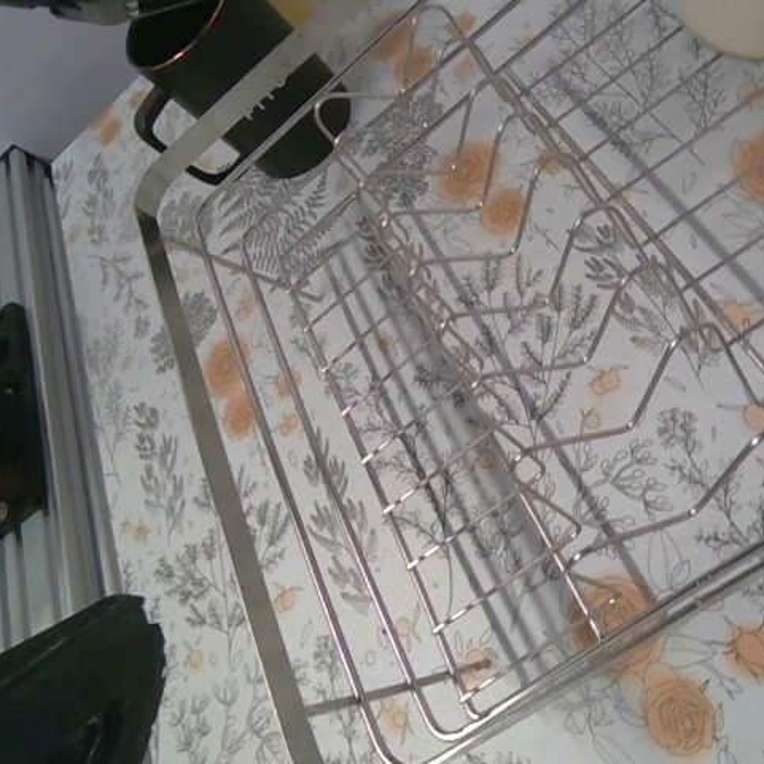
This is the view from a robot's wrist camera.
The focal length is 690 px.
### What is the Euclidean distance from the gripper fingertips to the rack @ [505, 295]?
0.276 m

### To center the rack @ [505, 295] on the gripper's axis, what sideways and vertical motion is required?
0.008 m right, then 0.038 m down

